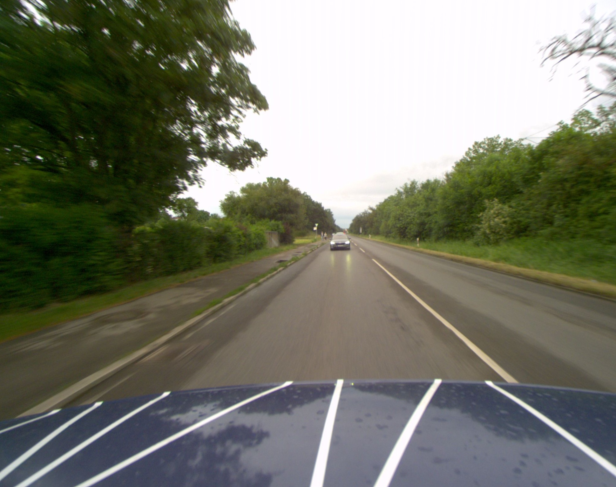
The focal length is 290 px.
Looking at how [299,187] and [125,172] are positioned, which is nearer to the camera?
[125,172]

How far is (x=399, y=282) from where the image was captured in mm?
8936

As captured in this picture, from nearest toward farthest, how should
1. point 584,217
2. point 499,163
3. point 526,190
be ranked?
point 584,217 → point 526,190 → point 499,163

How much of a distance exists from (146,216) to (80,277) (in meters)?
2.79

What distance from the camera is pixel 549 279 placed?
7915mm

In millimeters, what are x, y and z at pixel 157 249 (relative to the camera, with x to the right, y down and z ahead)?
(-5151, 194, 10772)

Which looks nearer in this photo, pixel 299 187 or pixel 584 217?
pixel 584 217

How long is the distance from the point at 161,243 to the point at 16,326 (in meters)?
5.21

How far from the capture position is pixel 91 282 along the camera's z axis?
26.3ft

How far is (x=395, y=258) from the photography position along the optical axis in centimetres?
1727

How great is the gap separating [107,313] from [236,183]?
24.2 feet

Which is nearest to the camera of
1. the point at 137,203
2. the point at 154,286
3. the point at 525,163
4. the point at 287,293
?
the point at 287,293

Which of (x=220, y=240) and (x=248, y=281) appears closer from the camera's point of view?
(x=248, y=281)

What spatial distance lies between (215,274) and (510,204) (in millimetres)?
19104

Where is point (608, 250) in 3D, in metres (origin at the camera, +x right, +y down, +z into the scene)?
(11.91, 0.28, 10.14)

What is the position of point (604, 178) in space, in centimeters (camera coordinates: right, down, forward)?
(1428, -311, 1222)

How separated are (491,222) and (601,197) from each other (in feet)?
24.2

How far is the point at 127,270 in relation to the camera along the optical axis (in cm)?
935

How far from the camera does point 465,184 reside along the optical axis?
22.7 metres

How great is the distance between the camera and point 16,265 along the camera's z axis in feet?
20.8

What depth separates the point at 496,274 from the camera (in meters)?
10.3

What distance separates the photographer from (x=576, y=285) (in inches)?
277

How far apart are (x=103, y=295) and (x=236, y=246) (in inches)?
349
